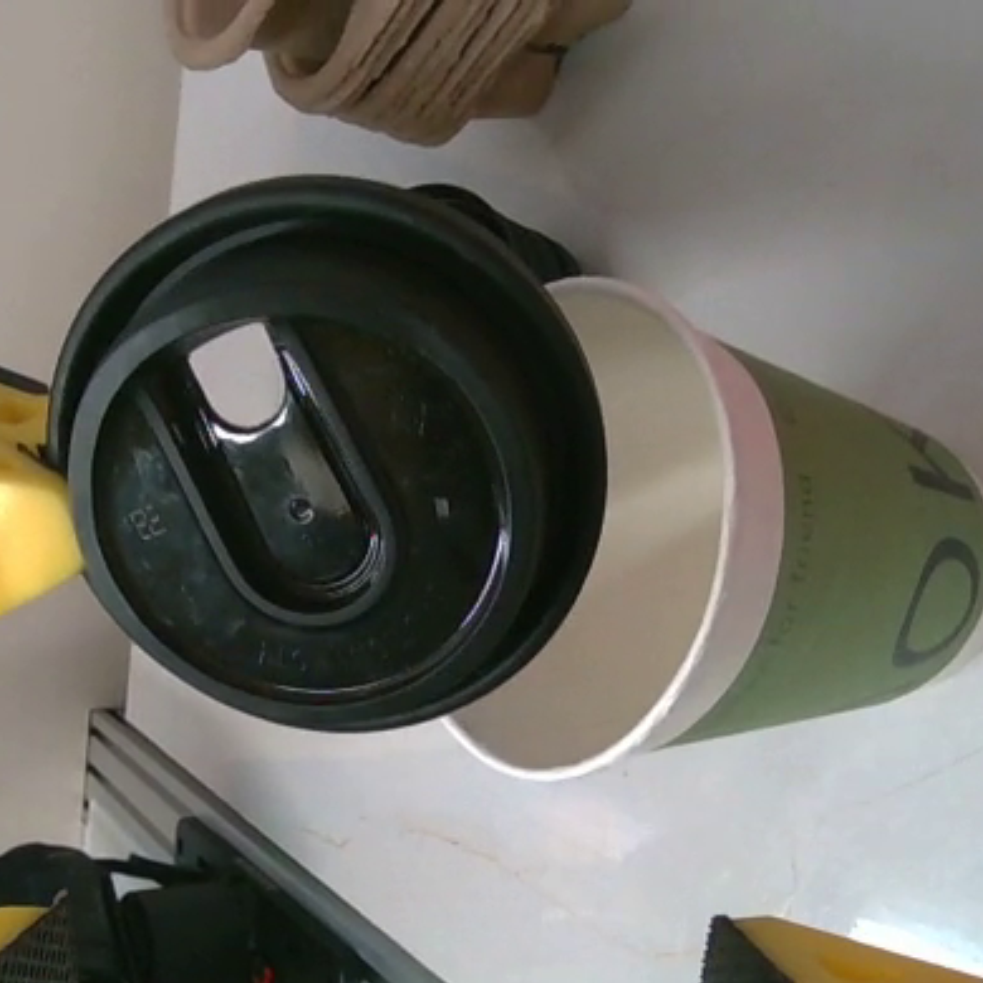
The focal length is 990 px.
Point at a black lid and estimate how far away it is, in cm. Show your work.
Pixel: (349, 565)
Edge pixels: (253, 188), (412, 722)
Span in the image = √((412 − 253)² + (722 − 188)²) = 557 px
Actual span ≈ 7.7 cm
Distance = focal length × actual span ÷ span in the image = 990 × 7.7 ÷ 557 = 13.7 cm
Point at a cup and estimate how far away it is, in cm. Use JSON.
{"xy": [802, 555], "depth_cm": 15.4}
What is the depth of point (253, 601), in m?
0.145
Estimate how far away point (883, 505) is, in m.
0.171
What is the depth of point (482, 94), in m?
0.308
